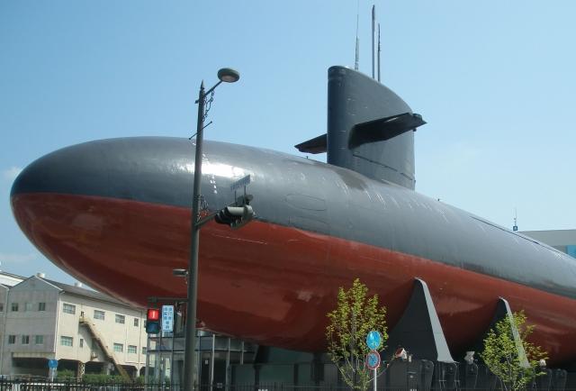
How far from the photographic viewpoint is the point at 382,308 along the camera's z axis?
18188 mm

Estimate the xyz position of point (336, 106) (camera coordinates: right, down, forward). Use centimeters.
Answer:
(152, -280, 2178)

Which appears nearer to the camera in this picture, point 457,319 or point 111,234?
point 111,234

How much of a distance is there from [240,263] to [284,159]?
142 inches

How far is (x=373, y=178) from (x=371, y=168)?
819 millimetres

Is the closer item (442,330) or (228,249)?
(228,249)

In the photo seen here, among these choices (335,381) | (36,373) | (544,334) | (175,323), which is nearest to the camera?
(175,323)

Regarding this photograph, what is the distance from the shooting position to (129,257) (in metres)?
14.8

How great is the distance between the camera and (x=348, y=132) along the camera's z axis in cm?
2172

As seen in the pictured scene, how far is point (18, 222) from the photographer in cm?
1540

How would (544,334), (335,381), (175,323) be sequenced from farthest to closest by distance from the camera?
(544,334), (335,381), (175,323)

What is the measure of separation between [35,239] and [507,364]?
14.4m

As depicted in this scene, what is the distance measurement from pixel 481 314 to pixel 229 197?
10972 millimetres

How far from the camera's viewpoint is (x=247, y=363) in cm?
2436

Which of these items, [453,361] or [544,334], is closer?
[453,361]

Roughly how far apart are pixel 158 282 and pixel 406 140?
1191 centimetres

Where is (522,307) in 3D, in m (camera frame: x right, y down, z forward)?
(8.27, 3.95, 24.28)

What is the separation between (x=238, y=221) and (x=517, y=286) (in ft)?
48.4

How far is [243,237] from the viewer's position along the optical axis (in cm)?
1542

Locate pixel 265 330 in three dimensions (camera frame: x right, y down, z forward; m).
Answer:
(-0.57, 3.45, 17.66)

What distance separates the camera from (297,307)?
17.1 meters

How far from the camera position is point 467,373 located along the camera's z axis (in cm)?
2073

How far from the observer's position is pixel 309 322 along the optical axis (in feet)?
58.7
